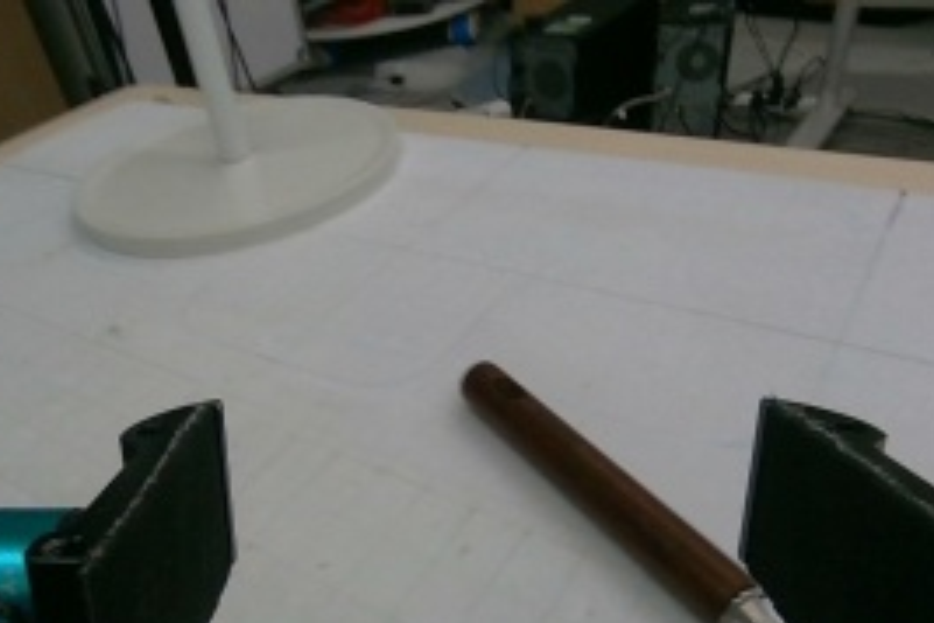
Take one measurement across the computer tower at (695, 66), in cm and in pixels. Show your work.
Actual size ~ 13.6 cm
Edges: (659, 63), (726, 70)
Apparent size = sqrt((726 - 659)**2 + (70 - 63)**2) = 67 px
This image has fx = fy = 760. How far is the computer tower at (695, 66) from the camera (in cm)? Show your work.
Depth = focal length * actual size / apparent size = 760 * 13.6 / 67 = 154.3 cm
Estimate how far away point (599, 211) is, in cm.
38.1
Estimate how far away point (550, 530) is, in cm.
23.6
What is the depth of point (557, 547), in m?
0.231
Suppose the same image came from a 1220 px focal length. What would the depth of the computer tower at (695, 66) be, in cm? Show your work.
Depth = focal length * actual size / apparent size = 1220 * 13.6 / 67 = 247.6 cm
